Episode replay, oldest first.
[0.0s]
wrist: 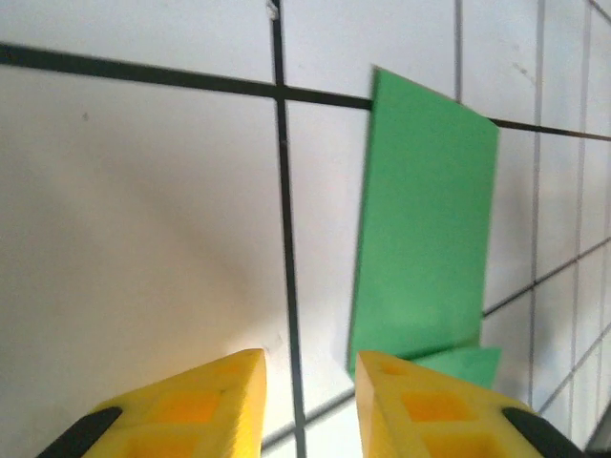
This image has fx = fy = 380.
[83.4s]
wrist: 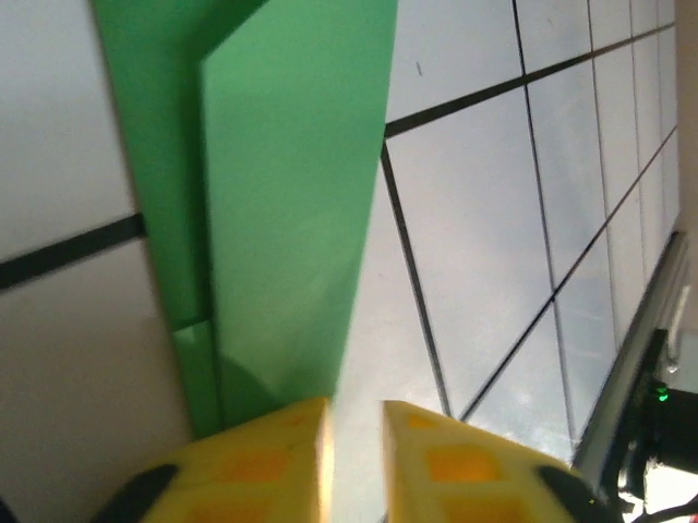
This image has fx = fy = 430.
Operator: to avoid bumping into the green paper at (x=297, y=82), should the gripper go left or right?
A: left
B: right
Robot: B
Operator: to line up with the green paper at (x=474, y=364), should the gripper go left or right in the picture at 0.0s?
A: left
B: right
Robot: B
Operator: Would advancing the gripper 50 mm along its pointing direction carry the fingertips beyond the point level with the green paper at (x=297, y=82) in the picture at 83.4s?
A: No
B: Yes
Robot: B
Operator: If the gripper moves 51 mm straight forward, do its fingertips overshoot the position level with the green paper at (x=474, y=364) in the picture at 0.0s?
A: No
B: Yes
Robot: A
